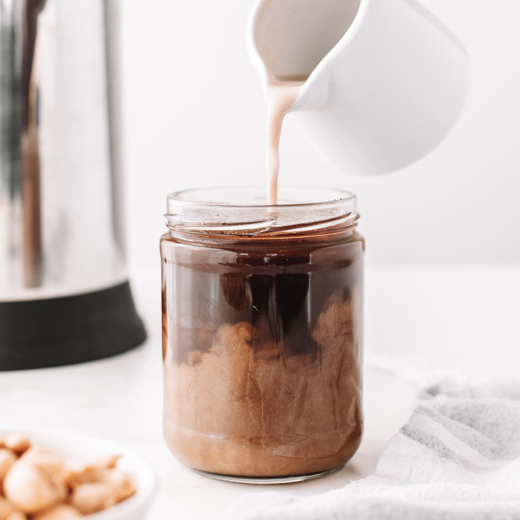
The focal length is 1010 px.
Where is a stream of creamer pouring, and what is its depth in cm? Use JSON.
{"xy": [273, 128], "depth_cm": 44.7}
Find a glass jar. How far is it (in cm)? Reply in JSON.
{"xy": [262, 331], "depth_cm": 41.2}
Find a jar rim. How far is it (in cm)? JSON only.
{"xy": [258, 215], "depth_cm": 41.8}
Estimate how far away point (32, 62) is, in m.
0.556
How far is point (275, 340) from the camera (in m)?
0.413
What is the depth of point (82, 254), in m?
0.593
